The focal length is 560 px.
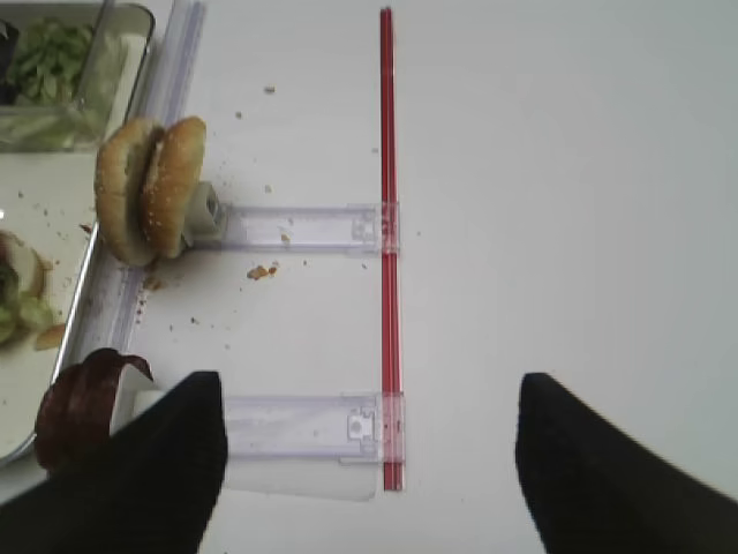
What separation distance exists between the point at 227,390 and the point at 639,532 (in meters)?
0.29

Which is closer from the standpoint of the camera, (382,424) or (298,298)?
(382,424)

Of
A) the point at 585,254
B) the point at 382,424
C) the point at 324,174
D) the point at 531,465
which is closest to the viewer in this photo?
the point at 531,465

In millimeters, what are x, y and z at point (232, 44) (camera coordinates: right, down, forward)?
(-117, -179, 473)

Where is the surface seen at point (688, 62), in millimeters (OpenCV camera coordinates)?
(261, -162, 467)

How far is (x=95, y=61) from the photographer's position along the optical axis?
41.0 centimetres

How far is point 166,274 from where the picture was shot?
365 millimetres

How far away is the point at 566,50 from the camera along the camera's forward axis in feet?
1.55

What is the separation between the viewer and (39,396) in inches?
12.74

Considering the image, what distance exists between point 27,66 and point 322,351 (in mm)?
307

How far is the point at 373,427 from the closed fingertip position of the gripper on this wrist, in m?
0.21

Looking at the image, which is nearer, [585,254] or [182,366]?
[182,366]

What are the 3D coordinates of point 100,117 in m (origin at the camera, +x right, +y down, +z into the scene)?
(-0.199, -0.105, 0.417)

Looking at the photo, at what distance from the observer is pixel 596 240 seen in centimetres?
38.2

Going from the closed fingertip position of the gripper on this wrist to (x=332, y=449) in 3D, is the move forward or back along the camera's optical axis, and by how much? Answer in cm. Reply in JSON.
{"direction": "forward", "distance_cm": 19.4}

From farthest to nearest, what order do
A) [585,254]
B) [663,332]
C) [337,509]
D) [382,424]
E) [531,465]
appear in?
[585,254]
[663,332]
[382,424]
[337,509]
[531,465]

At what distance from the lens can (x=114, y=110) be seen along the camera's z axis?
43.0 centimetres

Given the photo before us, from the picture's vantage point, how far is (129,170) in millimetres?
303

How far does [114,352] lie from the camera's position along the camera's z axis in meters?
0.29

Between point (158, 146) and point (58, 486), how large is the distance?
10.91 inches

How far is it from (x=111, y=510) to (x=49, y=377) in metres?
0.30

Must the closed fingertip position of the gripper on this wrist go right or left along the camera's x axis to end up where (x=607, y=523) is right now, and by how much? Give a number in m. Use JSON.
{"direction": "right", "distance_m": 0.033}

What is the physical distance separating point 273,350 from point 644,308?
0.23 meters

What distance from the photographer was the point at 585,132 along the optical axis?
16.90 inches

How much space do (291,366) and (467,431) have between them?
109mm

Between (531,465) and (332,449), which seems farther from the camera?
(332,449)

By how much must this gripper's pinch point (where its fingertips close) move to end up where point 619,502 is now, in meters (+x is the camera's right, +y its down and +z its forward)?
(0.033, -0.001, -0.044)
